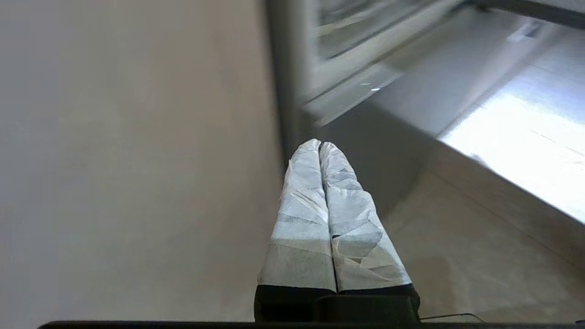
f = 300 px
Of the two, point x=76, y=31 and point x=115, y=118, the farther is point x=115, y=118.
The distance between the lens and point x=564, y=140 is 145.1 cm.
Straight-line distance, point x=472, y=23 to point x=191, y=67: 64.2 cm.
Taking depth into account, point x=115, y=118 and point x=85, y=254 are 24.1 cm apart.
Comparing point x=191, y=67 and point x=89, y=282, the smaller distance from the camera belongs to point x=191, y=67.
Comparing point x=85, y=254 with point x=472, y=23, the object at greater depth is point x=472, y=23.
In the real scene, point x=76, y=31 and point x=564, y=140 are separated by 192.0 cm, point to point.
